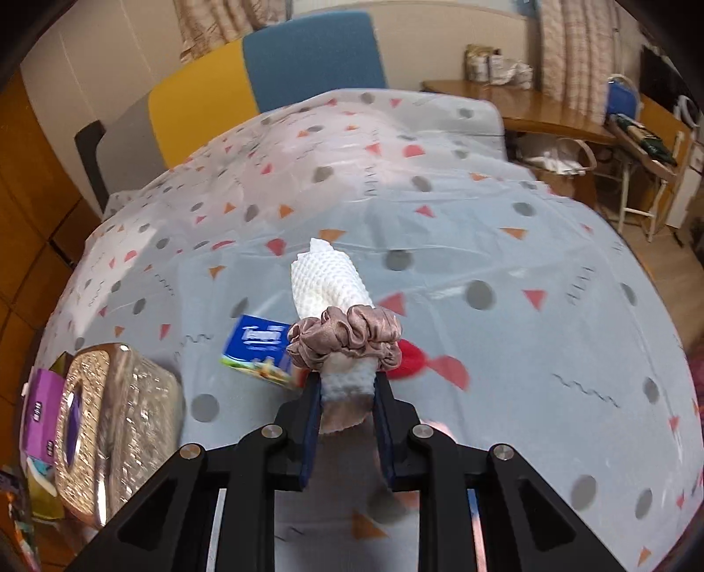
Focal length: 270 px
At what distance from the camera does the point at (302, 275) appear, in centimetres? Round it.
Answer:
about 15 cm
Find the depth of the point at (534, 426). Answer in centimetres. Round it.
Answer:
about 16 cm
quick q: the point at (400, 140) under 30 cm from the cam?
Answer:
no
Camera distance of the point at (143, 158), in centimetres? Round it.
Answer:
about 65 cm
Between the point at (279, 141) and the point at (191, 187), how much farther out is the latter, in centimetres? Round it.
Answer:
about 15 cm
Compute the depth of the point at (356, 83) in camera coordinates. Answer in centimetres. Round it.
Answer:
about 56 cm
